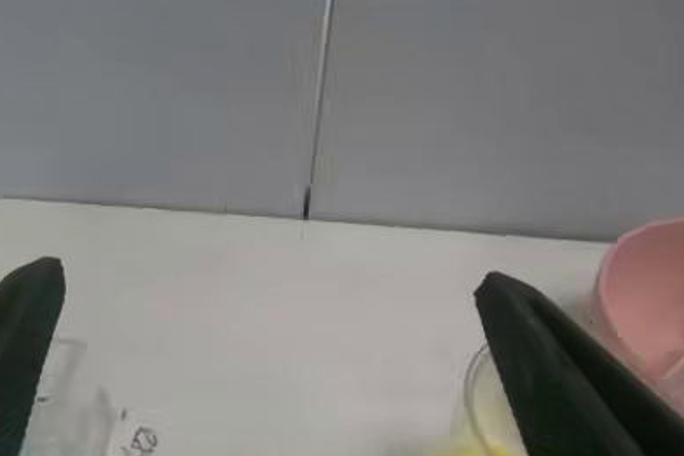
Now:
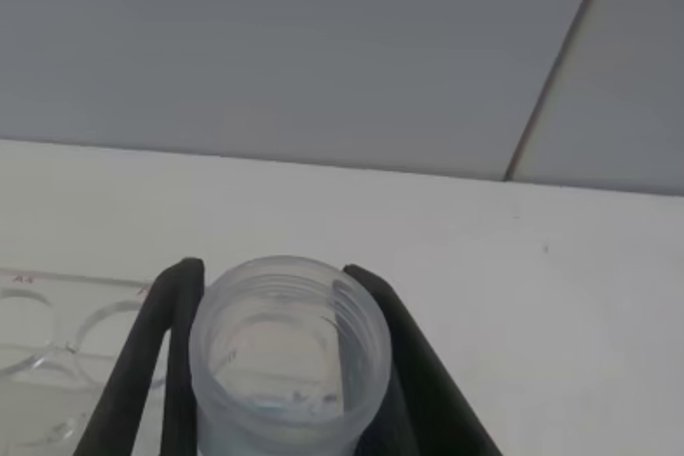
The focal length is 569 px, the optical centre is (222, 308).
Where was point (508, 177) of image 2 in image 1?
[306, 215]
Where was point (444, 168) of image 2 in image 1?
[256, 208]
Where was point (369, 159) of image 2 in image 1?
[199, 202]
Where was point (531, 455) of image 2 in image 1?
[241, 426]
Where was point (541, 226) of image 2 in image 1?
[317, 255]
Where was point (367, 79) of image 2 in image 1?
[181, 148]
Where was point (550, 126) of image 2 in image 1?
[324, 179]
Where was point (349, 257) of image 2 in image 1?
[164, 284]
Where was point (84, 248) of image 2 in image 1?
out of view
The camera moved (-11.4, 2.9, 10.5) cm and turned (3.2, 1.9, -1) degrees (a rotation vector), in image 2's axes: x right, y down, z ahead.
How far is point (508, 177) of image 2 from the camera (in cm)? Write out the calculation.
Match in image 1: (306, 215)
Lens distortion: small
Without the rotation = (306, 215) rotated by (-3.2, -1.9, 1) degrees = (288, 249)
Parallax in x = 288 - 508 = -220 px
Pixels from centre = 288 - 222 = 66 px
Depth = (focal length * move right - pixels from centre * move ahead) / parallax = (569 * (-11.4) - 66 * 10.5) / (-220) = (-6486.6 - 693) / (-220) = -7179.6 / (-220) = 32.6 cm
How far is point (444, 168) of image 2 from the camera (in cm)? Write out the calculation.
Match in image 1: (256, 208)
Lens distortion: small
Without the rotation = (256, 208) rotated by (-3.2, -1.9, 1) degrees = (238, 241)
Parallax in x = 238 - 444 = -206 px
Pixels from centre = 238 - 222 = 16 px
Depth = (focal length * move right - pixels from centre * move ahead) / parallax = (569 * (-11.4) - 16 * 10.5) / (-206) = (-6486.6 - 168) / (-206) = -6654.6 / (-206) = 32.3 cm
